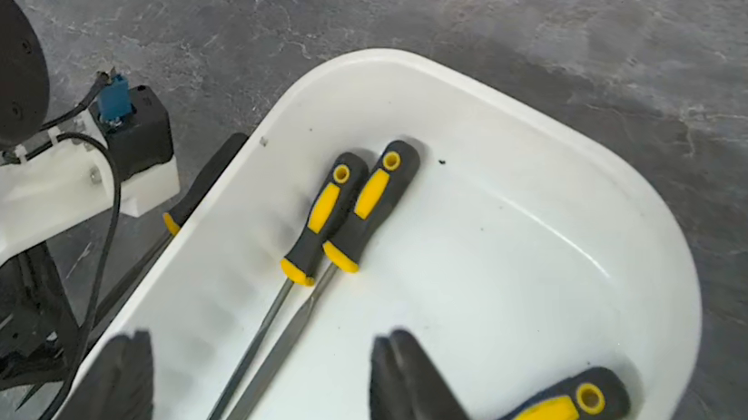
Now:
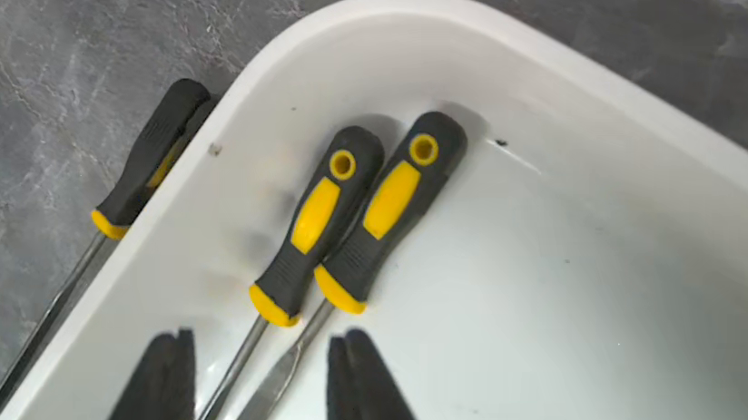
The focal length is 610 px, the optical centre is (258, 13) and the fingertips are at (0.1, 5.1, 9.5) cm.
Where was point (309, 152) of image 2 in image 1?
[319, 167]
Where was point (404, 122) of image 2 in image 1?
[382, 152]
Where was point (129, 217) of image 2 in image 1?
[193, 206]
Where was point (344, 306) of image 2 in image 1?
[345, 267]
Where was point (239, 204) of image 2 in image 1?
[275, 193]
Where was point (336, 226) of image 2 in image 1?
[337, 214]
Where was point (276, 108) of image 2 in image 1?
[301, 125]
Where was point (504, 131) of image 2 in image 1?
[443, 154]
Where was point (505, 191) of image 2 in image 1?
[444, 192]
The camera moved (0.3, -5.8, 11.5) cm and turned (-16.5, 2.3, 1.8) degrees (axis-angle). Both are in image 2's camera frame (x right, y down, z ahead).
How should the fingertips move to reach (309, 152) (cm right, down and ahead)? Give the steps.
Same point in image 1: (319, 167)
Lens distortion: small
Without the rotation = (319, 167) rotated by (16.5, -2.3, -1.8) degrees = (295, -14)
Disparity in y = -14 - 152 = -166 px
Pixels from centre = -14 - 13 = -27 px
Depth = (focal length * move down - pixels from centre * move ahead) / disparity = (610 * (-5.8) - (-27) * 11.5) / (-166) = (-3538 - (-310.5)) / (-166) = -3227.5 / (-166) = 19.4 cm
Right of the camera ~ 1.6 cm
Down from the camera ~ 4.2 cm
From the fingertips = (right, down, depth) - fingertips = (1.6, 4.2, 19.4) - (0.1, 5.1, 9.5) = (1.5, -0.9, 9.9) cm
Is that point where the fingertips would close? no
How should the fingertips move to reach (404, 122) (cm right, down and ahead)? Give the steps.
Same point in image 1: (382, 152)
Lens distortion: small
Without the rotation = (382, 152) rotated by (16.5, -2.3, -1.8) degrees = (356, -30)
Disparity in y = -30 - 122 = -152 px
Pixels from centre = -30 - 13 = -43 px
Depth = (focal length * move down - pixels from centre * move ahead) / disparity = (610 * (-5.8) - (-43) * 11.5) / (-152) = (-3538 - (-494.5)) / (-152) = -3043.5 / (-152) = 20.0 cm
Right of the camera ~ 4.8 cm
Down from the camera ~ 3.3 cm
From the fingertips = (right, down, depth) - fingertips = (4.8, 3.3, 20.0) - (0.1, 5.1, 9.5) = (4.7, -1.8, 10.5) cm
Is that point where the fingertips would close? no
